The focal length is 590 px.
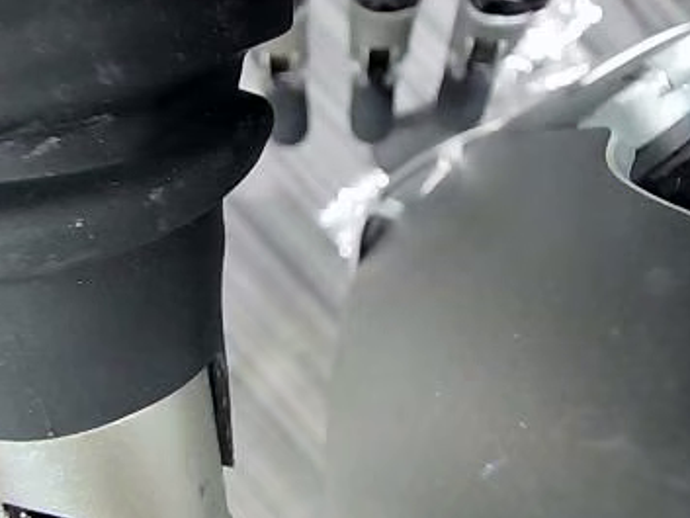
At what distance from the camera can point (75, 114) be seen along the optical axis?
0.053 metres

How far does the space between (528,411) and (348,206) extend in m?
0.471

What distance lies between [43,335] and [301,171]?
554 mm

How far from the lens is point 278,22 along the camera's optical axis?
6.7 cm

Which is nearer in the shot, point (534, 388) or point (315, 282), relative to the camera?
point (534, 388)

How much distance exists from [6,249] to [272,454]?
689mm

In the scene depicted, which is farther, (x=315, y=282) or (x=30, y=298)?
(x=315, y=282)

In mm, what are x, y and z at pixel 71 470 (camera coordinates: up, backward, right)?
(-24, -67, -31)

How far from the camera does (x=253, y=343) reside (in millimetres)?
664

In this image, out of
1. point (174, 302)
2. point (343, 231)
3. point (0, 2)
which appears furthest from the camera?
point (343, 231)

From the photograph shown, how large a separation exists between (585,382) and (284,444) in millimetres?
597

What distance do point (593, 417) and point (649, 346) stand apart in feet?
0.064

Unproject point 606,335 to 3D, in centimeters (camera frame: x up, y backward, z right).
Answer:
(-1.7, -14.6, 6.0)

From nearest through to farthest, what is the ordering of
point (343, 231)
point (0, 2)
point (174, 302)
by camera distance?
1. point (0, 2)
2. point (174, 302)
3. point (343, 231)

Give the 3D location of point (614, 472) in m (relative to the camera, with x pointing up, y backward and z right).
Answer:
(-0.041, -0.126, 0.052)

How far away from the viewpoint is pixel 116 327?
0.208ft

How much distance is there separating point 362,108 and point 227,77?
94mm

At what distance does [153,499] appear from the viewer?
0.073 meters

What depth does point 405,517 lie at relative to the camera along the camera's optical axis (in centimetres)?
15.7

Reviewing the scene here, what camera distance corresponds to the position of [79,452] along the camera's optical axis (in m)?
0.066

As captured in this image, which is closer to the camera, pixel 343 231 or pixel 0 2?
pixel 0 2

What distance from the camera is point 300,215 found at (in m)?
0.619

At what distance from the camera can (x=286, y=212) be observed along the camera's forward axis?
0.619m
